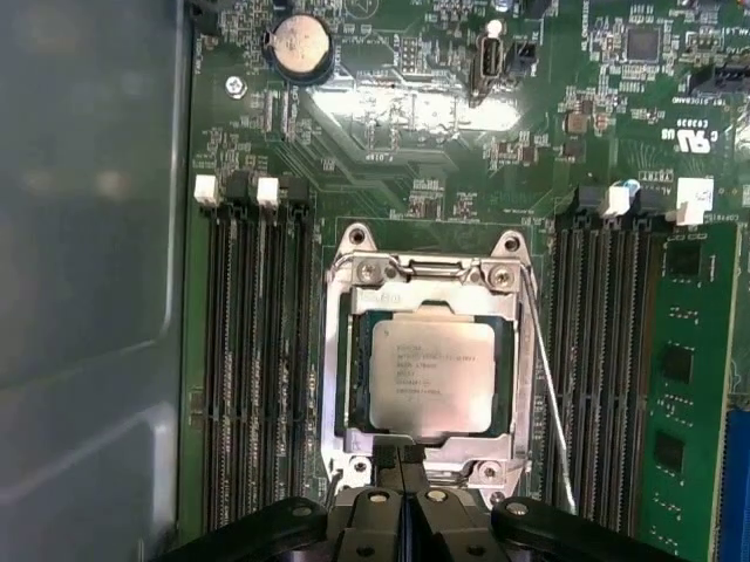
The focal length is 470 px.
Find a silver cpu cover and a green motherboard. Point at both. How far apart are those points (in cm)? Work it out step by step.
Silver cpu cover: at (434, 368), depth ≈ 16.1 cm
Green motherboard: at (602, 105), depth ≈ 16.7 cm
Gap across the image ≈ 11.3 cm
Depth gap = 16.7 - 16.1 = 0.6 cm
Distance = √(gap across the image² + depth gap²) = √(11.3² + 0.6²) = 11.3 cm
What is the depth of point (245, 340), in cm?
16.8
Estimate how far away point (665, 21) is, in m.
0.166
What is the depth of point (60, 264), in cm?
10.7
